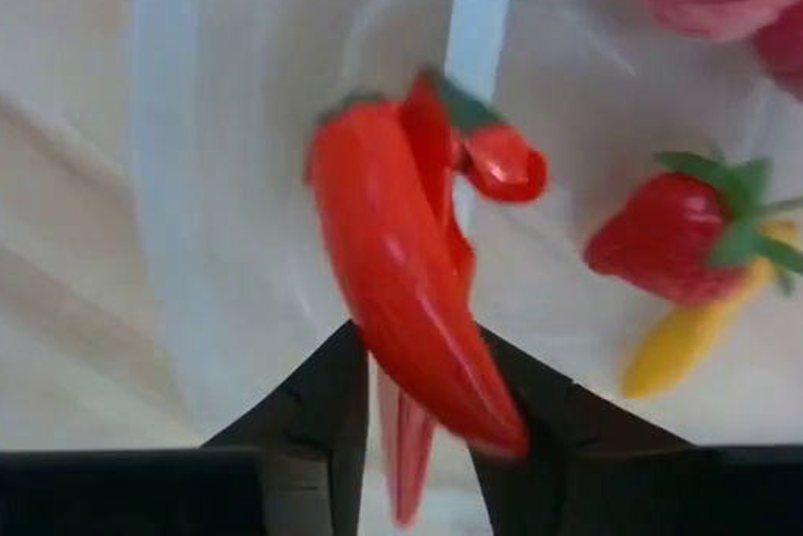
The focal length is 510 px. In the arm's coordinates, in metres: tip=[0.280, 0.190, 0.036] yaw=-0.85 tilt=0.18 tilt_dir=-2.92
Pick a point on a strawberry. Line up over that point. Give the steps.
Strawberry: pixel (673, 241)
Spot straight below the gripper: (422, 249)
Offset right in the picture ≈ 0.055 m
Offset up in the picture ≈ 0.017 m
Picture right, in the arm's axes = (cos(yaw), sin(yaw)) = (cos(-0.85), sin(-0.85)) = (0.660, -0.751)
Picture up, in the arm's axes = (-sin(yaw), cos(yaw)) = (0.751, 0.660)
Move = offset right × picture right + offset up × picture up = 0.055 × (0.660, -0.751) + 0.017 × (0.751, 0.660) = (0.049, -0.030) m
Target = tip + move = (0.280, 0.190) + (0.049, -0.030) = (0.329, 0.160) m
Length of the move = √(0.049² + (-0.030)²) = 0.057 m
Lined up before moving (within 0.02 m)? 0.057 ≥ 0.02, so no
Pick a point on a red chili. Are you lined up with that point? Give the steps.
Red chili: pixel (409, 305)
Spot straight below the gripper: (422, 249)
Offset right in the picture ≈ -0.003 m
Offset up in the picture ≈ 0.025 m (measured in the arm's xy plane; from this camera angle, the point appears below the landing spot)
Picture right, in the arm's axes = (cos(yaw), sin(yaw)) = (cos(-0.85), sin(-0.85)) = (0.660, -0.751)
Picture up, in the arm's axes = (-sin(yaw), cos(yaw)) = (0.751, 0.660)
Move = offset right × picture right + offset up × picture up = -0.003 × (0.660, -0.751) + 0.025 × (0.751, 0.660) = (0.017, 0.019) m
Target = tip + move = (0.280, 0.190) + (0.017, 0.019) = (0.297, 0.209) m
Length of the move = √(0.017² + 0.019²) = 0.025 m
Lined up (within 0.02 m)? 0.025 ≥ 0.02, so no
